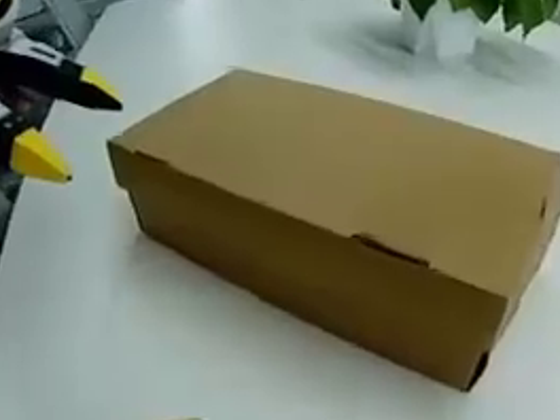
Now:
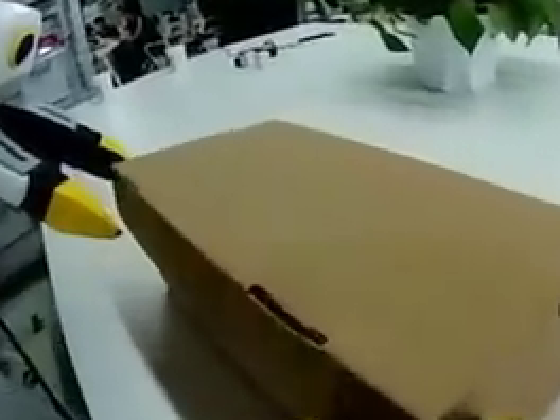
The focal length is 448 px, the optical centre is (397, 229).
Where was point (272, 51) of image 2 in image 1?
out of view
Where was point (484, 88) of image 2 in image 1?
[455, 58]
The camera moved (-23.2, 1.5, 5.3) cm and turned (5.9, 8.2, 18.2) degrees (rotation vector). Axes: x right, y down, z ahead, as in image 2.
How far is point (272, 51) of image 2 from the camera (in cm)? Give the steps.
Same point in image 1: out of view, so can't triangulate
Depth ≈ 115.0 cm
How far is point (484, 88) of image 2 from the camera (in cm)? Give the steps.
Same point in image 1: (455, 58)
Lens distortion: too large to triangulate
Depth ≈ 69.8 cm
